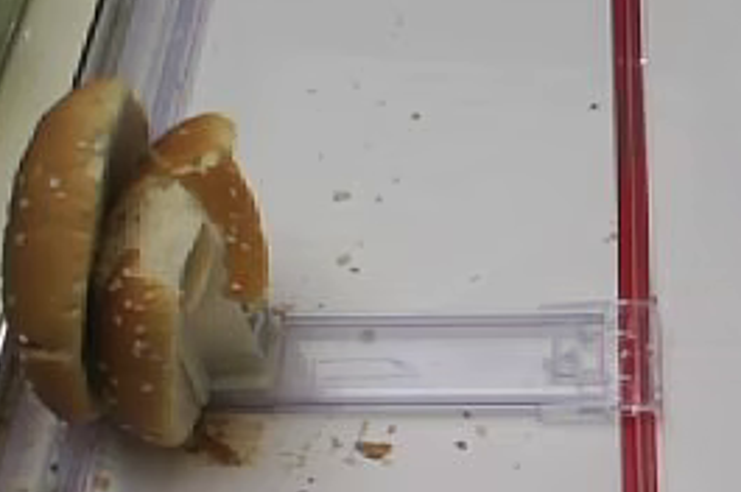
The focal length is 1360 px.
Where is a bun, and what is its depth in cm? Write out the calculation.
Position in the image: (90, 141)
Endpoints: (40, 398), (95, 82)
Size in the image = sqrt((95 - 40)^2 + (398 - 82)^2) = 321 px
Real size ≈ 8.2 cm
Depth = focal length * real size / size in the image = 1360 * 8.2 / 321 = 34.7 cm
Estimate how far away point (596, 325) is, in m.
0.416
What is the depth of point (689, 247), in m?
0.433
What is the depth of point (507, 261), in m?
0.434
